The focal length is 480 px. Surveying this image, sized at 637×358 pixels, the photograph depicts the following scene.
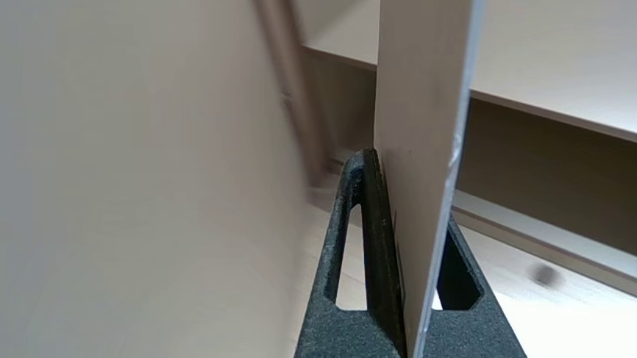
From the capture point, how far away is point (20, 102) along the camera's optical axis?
395 millimetres

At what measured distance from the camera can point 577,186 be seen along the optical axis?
1092 millimetres

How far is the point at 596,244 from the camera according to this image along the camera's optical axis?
997 mm

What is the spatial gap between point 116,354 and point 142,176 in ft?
0.623

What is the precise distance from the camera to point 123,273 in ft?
1.659

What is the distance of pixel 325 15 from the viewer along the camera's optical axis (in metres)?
1.036

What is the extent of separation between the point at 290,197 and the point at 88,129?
0.665m

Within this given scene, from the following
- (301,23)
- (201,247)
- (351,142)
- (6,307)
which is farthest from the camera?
(351,142)

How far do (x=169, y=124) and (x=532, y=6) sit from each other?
0.780 m

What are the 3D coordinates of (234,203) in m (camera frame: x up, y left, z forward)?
(-0.041, 0.139, 0.794)

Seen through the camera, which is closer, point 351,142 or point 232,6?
point 232,6

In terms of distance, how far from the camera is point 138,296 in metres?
0.528

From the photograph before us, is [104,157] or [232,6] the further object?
[232,6]

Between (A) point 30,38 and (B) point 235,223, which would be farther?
(B) point 235,223

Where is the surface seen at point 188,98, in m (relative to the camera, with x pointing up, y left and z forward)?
(0.109, 0.177, 0.660)

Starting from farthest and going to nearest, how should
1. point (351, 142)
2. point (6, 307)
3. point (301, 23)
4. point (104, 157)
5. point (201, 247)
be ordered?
point (351, 142)
point (301, 23)
point (201, 247)
point (104, 157)
point (6, 307)

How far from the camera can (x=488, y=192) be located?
1.117 meters

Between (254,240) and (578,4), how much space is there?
0.800m

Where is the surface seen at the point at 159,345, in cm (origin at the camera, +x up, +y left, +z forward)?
(-19.3, 18.4, 55.9)

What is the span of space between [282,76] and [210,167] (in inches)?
15.09

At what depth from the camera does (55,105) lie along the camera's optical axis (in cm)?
43.1

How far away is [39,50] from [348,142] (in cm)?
90.7

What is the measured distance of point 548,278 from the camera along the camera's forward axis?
102.0 cm
